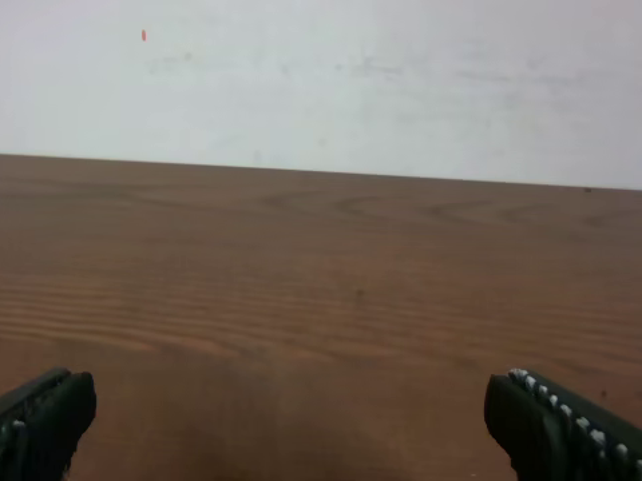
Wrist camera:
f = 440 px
Operator: What distance is the point at (436, 257) from the camera at? Answer in centimetres.
Robot: 45.6 cm
Operator: What's the spatial distance between the point at (566, 457) and the point at (436, 257)? Answer in centimetres.
Robot: 39.0 cm
Operator: Is the point at (171, 370) farther from the camera than the point at (265, 211), or is it the other way around?
Robot: the point at (265, 211)
Operator: In three-dimensional space, how far apart are the point at (265, 211) and the point at (171, 370)? Answer in centimetres.
Robot: 24.5 cm
Operator: What's the camera depth reading for the point at (510, 104)? Answer in centimetres.
Robot: 58.0 cm
Operator: Report the depth value at the point at (545, 265). Answer in centimetres.
Robot: 46.0 cm
Operator: The point at (510, 104) to the point at (545, 265), how far? Answer in centimetres.
Robot: 23.6 cm
